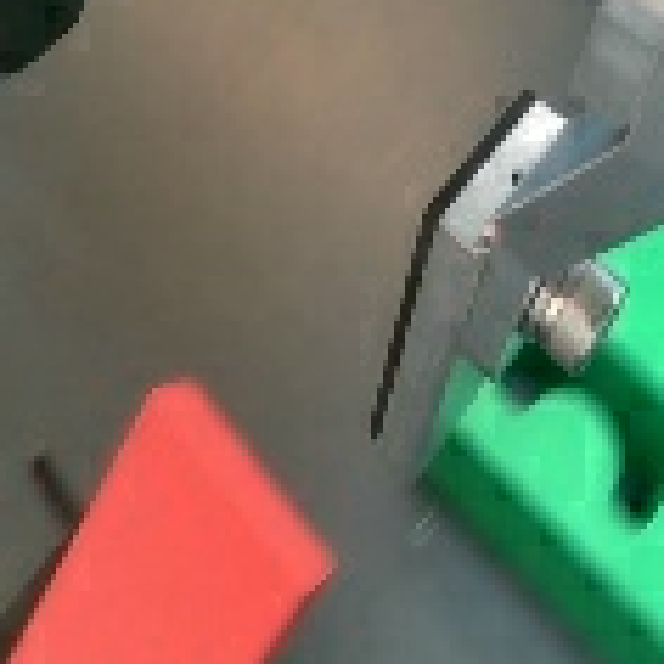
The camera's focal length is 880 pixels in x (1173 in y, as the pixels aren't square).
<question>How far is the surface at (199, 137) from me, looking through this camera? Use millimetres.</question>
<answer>416 mm.</answer>
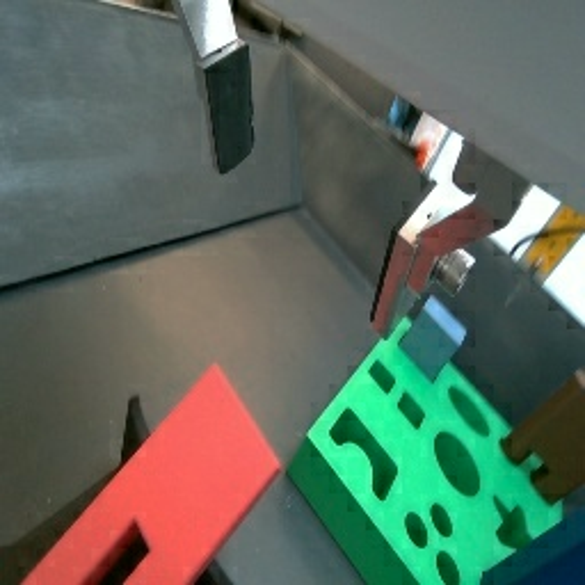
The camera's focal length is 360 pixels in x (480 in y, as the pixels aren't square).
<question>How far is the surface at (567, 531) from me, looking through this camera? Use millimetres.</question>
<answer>239 mm.</answer>
